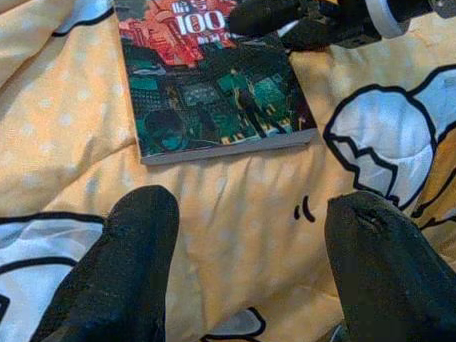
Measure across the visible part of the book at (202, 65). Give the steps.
Physical span ≈ 13.4 cm
Edge pixels: (128, 78), (284, 51)
Span in pixels = √((284 - 128)² + (78 - 51)²) = 158 px
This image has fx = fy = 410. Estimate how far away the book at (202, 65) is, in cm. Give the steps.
Depth = focal length · physical span / span in pixels = 410 · 13.4 / 158 = 34.8 cm
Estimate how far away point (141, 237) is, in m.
0.08
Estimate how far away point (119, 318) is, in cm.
6.1
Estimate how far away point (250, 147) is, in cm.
31.3
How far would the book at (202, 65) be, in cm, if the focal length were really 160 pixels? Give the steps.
Depth = focal length · physical span / span in pixels = 160 · 13.4 / 158 = 13.6 cm
